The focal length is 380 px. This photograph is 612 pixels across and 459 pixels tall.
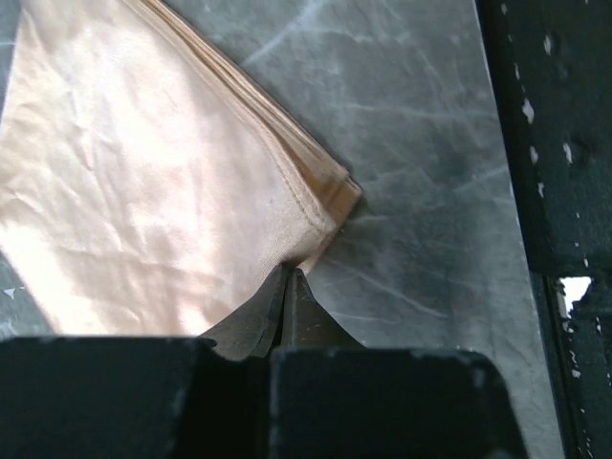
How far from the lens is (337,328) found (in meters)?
0.086

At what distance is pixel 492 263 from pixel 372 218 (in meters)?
0.046

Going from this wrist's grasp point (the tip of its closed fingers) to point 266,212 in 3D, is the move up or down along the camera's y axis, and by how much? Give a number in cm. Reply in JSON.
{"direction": "up", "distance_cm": 2.6}

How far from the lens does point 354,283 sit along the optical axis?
158mm

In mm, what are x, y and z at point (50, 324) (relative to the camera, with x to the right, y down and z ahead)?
(-206, 75, 300)

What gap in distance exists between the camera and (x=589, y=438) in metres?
0.122

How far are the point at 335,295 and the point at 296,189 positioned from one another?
4.8 centimetres

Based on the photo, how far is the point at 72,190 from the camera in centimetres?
25.5

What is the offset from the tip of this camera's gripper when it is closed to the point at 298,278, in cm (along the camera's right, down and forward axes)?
(0.4, -0.2, -2.3)

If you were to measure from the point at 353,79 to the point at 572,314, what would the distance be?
0.362 ft

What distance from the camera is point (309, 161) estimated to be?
0.502ft

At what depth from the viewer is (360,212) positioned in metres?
0.151

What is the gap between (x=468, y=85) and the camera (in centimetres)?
12.3

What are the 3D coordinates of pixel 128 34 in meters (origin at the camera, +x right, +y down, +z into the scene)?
(-0.094, -0.105, 0.197)

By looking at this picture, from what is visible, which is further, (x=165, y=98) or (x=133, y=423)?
(x=165, y=98)

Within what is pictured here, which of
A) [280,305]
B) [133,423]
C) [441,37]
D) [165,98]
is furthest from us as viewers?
[165,98]

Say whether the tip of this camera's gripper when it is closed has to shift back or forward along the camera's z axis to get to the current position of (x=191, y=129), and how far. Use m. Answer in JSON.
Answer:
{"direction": "forward", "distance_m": 0.036}

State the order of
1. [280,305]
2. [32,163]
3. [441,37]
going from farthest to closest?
[32,163]
[441,37]
[280,305]

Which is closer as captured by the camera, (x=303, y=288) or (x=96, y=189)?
(x=303, y=288)

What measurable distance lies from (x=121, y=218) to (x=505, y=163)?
0.210m

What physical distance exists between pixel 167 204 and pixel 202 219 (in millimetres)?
27

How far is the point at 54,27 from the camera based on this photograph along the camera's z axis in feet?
0.742

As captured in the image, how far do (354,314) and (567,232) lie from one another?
8.3 cm

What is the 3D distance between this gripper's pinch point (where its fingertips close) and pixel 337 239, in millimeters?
26

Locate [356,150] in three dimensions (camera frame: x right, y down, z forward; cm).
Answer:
(2.0, -3.2, 14.7)

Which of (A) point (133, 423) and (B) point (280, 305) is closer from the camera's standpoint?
(A) point (133, 423)

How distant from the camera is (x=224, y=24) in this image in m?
0.169
